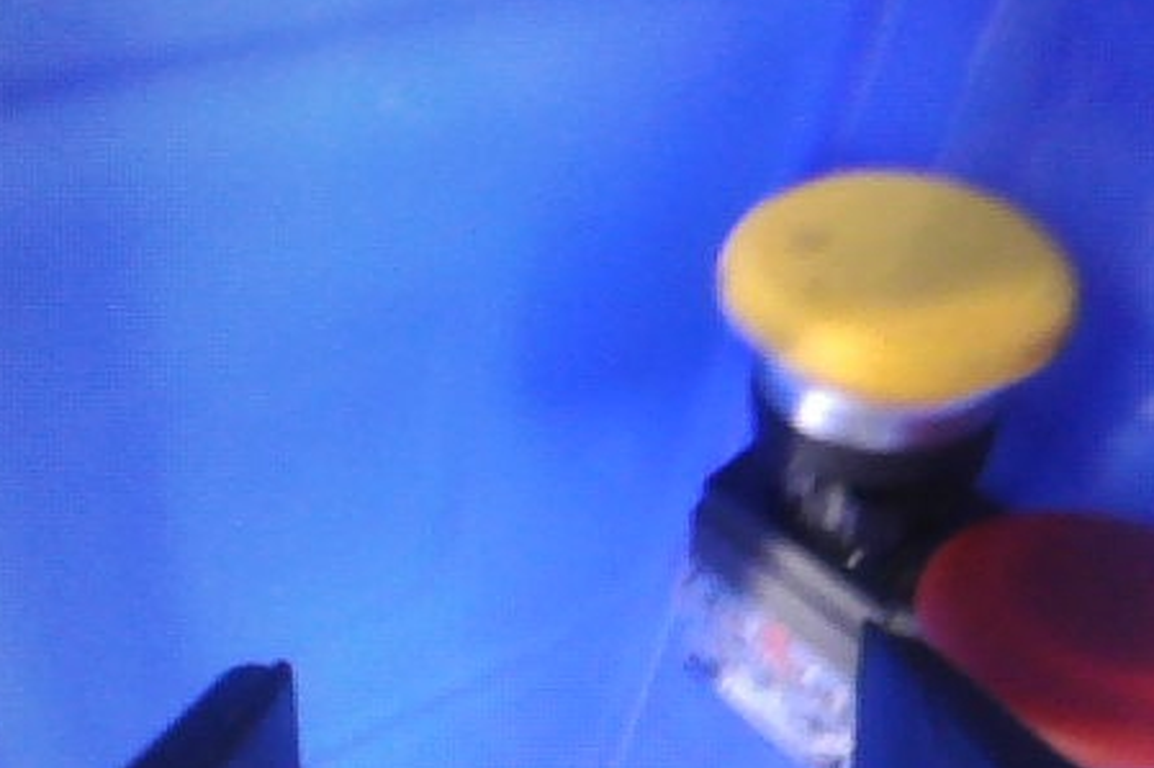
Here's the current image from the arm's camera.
Operator: How wide is the yellow button at x=898, y=288 where the fingers would close on it, in cm?
Robot: 3.7 centimeters
Operator: In this picture, how far from the camera is the red button at x=1127, y=643, in cm?
Robot: 12.9 centimeters
